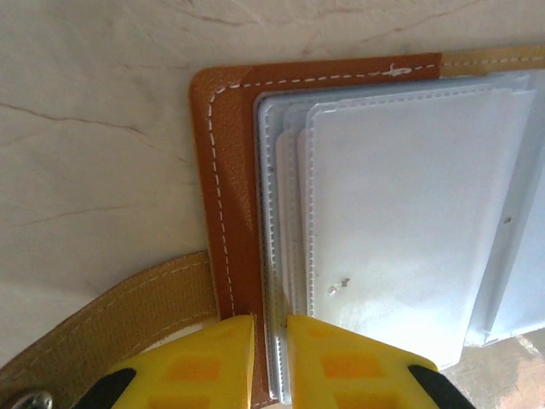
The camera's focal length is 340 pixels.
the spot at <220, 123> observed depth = 0.07 meters
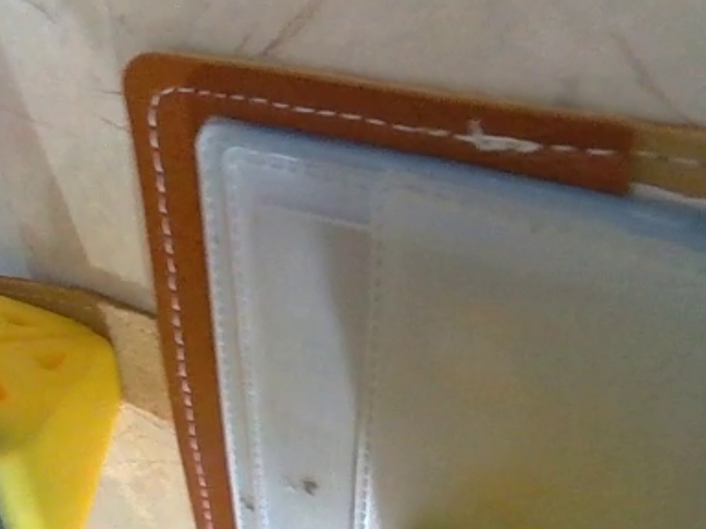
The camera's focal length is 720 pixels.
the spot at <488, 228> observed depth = 0.07 meters
